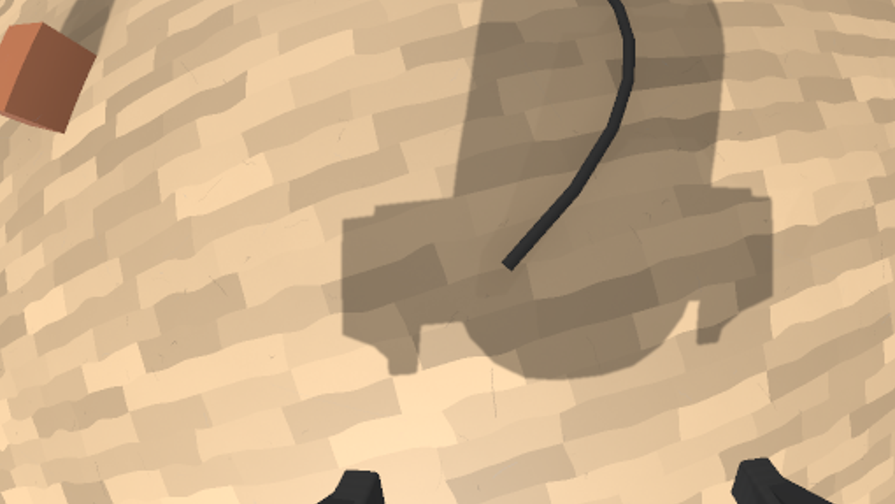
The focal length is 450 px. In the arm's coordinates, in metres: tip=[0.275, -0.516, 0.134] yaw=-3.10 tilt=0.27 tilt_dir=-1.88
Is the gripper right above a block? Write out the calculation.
Block: pixel (53, 85)
Going straight down, the gripper lands at: (540, 437)
Error right in the picture ~ -0.171 m
Error up in the picture ~ 0.118 m
Picture right, in the arm's axes = (cos(yaw), sin(yaw)) = (cos(-3.10), sin(-3.10)) = (-0.999, -0.042)
Picture up, in the arm's axes = (-sin(yaw), cos(yaw)) = (0.042, -0.999)
Move = error right * picture right + error up * picture up = -0.171 * (-0.999, -0.042) + 0.118 * (0.042, -0.999) = (0.176, -0.111) m
New position = tip + move = (0.275, -0.516) + (0.176, -0.111) = (0.451, -0.627) m
Distance to move = sqrt(0.176**2 + (-0.111)**2) = 0.208 m
Lined up (within 0.02 m)? 0.208 >= 0.02, so no
